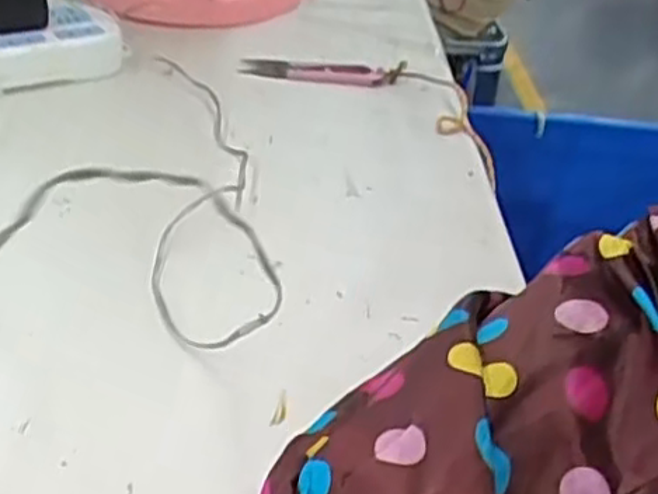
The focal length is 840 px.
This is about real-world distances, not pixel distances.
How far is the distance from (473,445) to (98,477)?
0.150 meters

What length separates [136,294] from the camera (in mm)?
406

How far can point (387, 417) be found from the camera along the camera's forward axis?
0.849 ft

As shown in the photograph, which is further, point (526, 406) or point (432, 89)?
point (432, 89)

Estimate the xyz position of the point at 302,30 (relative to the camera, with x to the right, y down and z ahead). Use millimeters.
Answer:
(-22, -173, 688)

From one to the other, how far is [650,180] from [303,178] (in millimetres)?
981

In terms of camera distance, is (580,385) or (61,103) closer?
(580,385)

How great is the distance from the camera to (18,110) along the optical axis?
1.752ft

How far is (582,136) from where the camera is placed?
1277 mm

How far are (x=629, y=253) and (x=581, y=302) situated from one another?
2.5 cm

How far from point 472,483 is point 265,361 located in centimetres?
15.3

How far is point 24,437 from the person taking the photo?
0.323 meters

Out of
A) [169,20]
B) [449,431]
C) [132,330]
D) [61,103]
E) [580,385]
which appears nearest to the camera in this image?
[449,431]

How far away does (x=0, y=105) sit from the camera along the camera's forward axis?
0.540 metres

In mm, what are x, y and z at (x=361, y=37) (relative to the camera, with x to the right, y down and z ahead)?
(24, -163, 674)

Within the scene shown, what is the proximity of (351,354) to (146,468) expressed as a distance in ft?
0.377

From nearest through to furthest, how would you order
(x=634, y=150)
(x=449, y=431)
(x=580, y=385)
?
(x=449, y=431)
(x=580, y=385)
(x=634, y=150)

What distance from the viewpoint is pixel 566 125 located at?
49.75 inches

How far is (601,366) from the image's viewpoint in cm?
28.7

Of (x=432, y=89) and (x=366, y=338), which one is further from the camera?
(x=432, y=89)

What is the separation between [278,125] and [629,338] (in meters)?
0.316

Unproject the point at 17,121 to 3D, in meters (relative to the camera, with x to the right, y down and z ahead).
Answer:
(-0.199, -0.080, 0.526)

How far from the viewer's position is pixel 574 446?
27.2cm
